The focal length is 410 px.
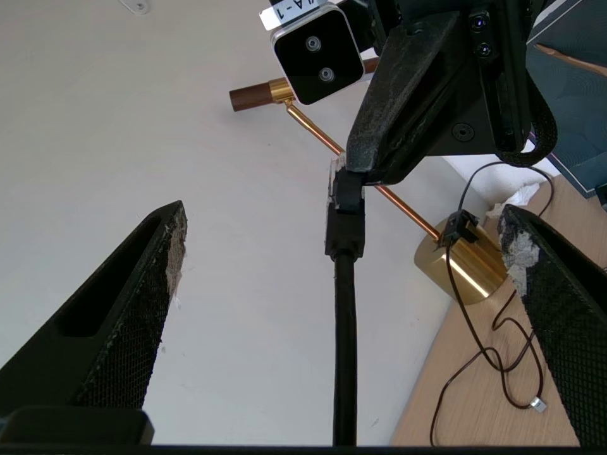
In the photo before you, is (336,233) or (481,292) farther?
(481,292)

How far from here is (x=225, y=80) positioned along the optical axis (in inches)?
27.53

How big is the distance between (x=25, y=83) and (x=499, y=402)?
2.389 feet

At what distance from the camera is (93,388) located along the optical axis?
0.05m

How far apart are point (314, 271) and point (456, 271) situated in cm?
21.8

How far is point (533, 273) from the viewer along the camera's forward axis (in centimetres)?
8.0

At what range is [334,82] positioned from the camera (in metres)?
0.23

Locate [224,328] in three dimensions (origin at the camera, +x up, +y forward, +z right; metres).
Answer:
(-0.131, 0.531, -0.103)

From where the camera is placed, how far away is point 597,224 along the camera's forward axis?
55.5 cm

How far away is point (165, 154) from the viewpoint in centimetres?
60.1

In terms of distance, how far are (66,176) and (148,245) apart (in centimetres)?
53.4

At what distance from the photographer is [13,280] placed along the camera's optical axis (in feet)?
1.51

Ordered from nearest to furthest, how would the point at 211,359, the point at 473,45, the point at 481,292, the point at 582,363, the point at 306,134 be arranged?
the point at 582,363 → the point at 473,45 → the point at 211,359 → the point at 481,292 → the point at 306,134

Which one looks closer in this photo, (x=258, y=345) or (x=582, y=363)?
(x=582, y=363)

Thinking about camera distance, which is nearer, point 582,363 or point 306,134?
point 582,363

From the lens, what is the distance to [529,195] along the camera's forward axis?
0.72m

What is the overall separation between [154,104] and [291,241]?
29.3 cm

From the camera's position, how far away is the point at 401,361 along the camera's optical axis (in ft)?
2.02

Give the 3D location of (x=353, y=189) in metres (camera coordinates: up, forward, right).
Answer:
(0.011, 0.114, 0.014)

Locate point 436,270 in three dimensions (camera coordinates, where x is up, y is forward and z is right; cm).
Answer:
(-6.9, 65.1, 21.3)

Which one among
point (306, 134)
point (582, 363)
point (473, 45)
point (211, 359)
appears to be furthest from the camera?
point (306, 134)

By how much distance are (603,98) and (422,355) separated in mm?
430

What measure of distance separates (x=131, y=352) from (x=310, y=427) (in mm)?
518
